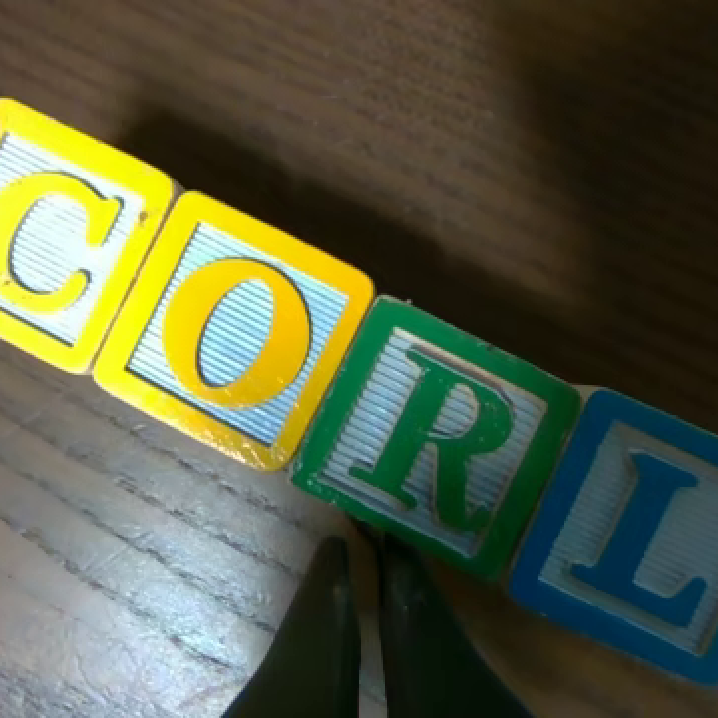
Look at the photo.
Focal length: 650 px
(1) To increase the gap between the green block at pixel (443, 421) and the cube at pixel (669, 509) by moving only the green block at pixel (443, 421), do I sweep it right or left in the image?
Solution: left
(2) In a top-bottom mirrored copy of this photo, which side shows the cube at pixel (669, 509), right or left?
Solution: right
